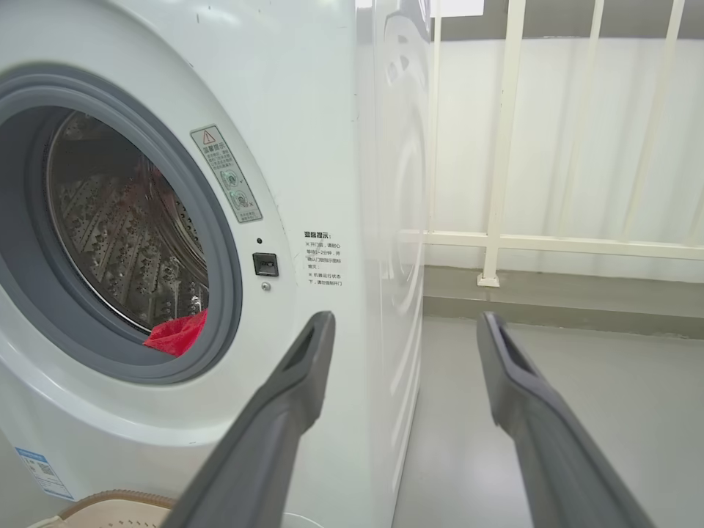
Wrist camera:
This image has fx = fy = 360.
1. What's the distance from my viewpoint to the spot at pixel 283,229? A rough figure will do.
Around 29 cm
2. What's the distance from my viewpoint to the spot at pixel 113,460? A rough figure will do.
Around 50 cm
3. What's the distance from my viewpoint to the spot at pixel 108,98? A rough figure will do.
Around 31 cm
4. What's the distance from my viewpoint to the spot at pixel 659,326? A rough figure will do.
Around 92 cm
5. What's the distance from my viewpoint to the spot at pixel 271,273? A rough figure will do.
Around 33 cm
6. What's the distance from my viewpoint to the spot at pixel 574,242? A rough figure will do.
Around 99 cm
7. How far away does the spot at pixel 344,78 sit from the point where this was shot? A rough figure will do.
Around 24 cm
